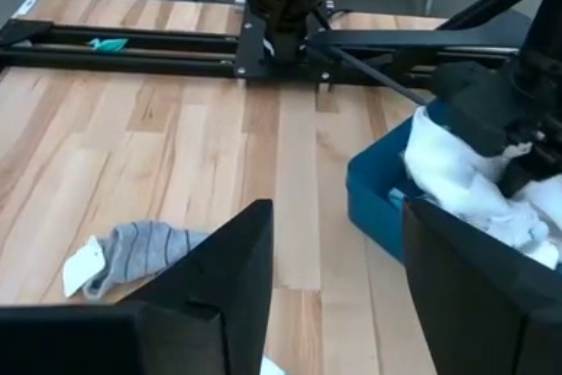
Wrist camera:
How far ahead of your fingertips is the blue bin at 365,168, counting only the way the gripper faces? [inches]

approximately 12.9in

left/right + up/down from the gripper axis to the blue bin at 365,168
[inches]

right: 2.1in, down: 5.1in

